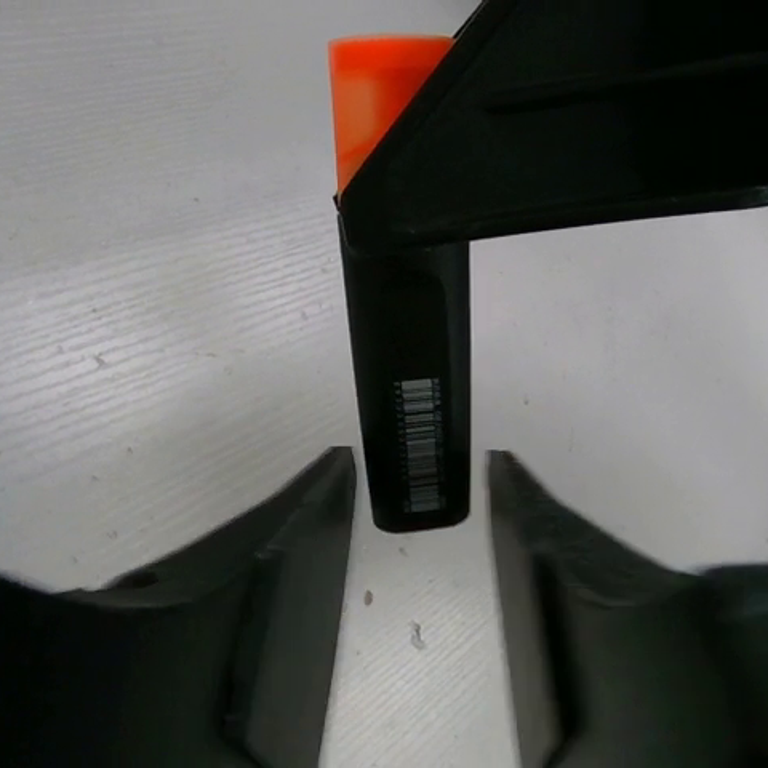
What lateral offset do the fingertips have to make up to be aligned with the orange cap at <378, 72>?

Left by 6 millimetres.

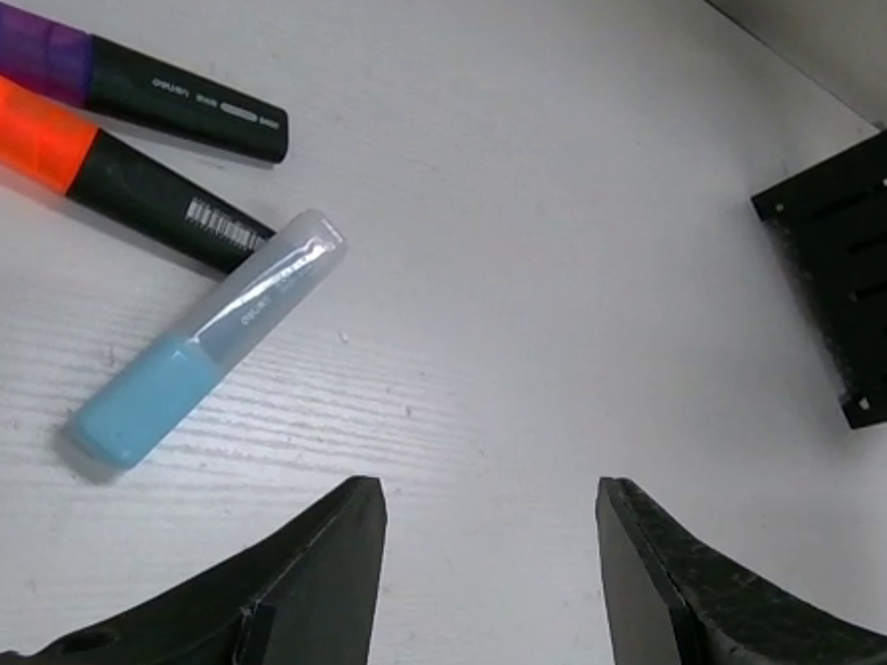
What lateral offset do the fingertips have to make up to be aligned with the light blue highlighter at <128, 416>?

Left by 114 millimetres.

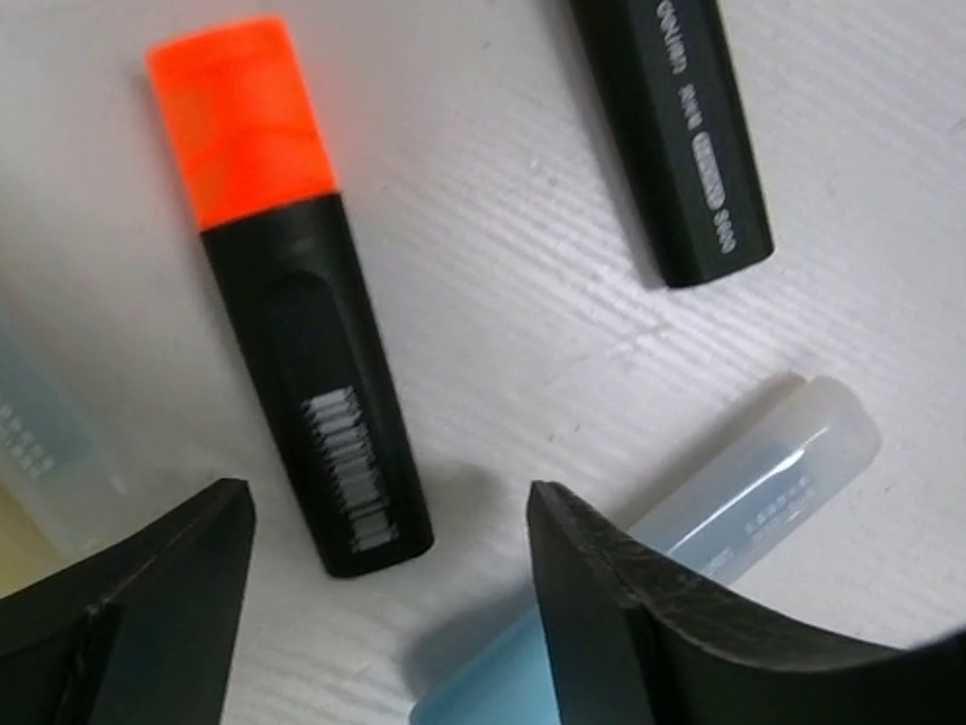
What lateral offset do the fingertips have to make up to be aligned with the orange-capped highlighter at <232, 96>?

Left by 26 millimetres.

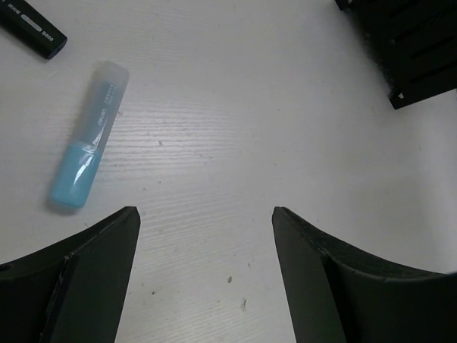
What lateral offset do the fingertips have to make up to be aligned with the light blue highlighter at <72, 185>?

Left by 92 millimetres.

